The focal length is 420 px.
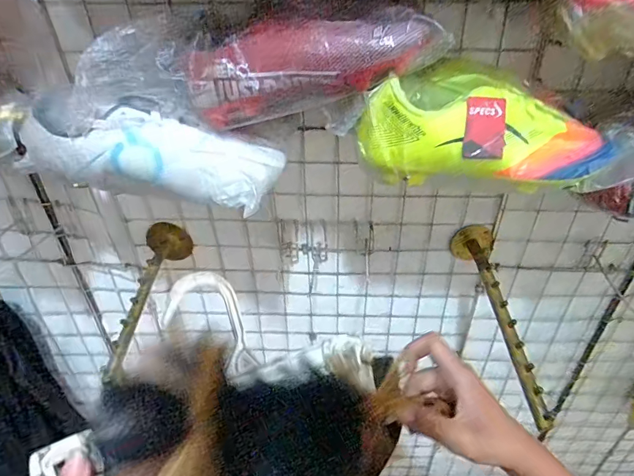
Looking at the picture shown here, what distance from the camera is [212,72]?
38.9cm

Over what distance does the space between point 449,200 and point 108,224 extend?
21.33 inches

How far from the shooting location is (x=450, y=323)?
2.589 ft

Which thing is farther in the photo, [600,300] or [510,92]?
[600,300]

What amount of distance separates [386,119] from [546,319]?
598 millimetres

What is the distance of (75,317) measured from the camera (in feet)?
2.76

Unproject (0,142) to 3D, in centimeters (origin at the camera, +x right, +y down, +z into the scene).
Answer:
(-33.1, -10.1, 45.7)

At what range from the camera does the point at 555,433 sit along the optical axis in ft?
3.31

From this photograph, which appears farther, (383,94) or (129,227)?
(129,227)

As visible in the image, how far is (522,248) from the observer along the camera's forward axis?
677 mm

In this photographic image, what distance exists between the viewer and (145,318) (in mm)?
818

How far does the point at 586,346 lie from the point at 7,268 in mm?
1095

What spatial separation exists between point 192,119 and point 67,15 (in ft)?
0.79

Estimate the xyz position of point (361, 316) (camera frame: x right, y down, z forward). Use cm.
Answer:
(8.5, 14.8, 78.8)

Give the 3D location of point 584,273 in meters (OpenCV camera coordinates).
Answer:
(0.456, 0.061, 0.687)

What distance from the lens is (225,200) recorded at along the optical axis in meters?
0.42

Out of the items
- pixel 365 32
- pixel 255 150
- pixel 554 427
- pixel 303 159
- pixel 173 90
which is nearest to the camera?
pixel 365 32

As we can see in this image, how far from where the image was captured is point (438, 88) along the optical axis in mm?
403

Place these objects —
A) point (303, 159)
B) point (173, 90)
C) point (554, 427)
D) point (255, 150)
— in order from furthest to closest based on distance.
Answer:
1. point (554, 427)
2. point (303, 159)
3. point (255, 150)
4. point (173, 90)

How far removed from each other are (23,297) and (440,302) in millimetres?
776

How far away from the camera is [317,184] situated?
631mm

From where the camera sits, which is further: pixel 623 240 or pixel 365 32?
pixel 623 240

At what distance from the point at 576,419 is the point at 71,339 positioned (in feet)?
3.73
